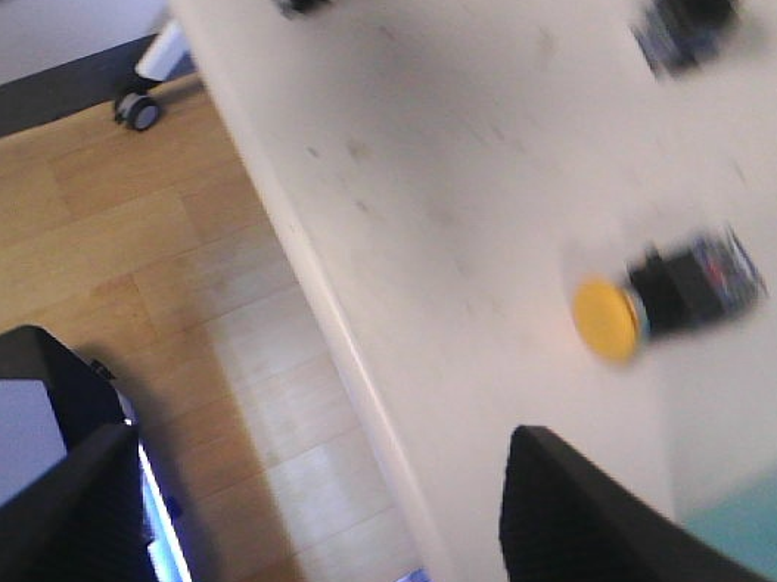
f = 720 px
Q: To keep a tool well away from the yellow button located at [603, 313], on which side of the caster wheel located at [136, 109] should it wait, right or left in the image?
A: left
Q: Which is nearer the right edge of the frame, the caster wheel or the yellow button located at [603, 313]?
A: the yellow button
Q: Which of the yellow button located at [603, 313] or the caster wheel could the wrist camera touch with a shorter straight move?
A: the yellow button
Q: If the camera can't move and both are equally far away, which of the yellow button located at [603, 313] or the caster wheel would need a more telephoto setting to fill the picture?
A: the yellow button
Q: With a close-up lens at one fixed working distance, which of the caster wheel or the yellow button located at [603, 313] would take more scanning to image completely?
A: the caster wheel
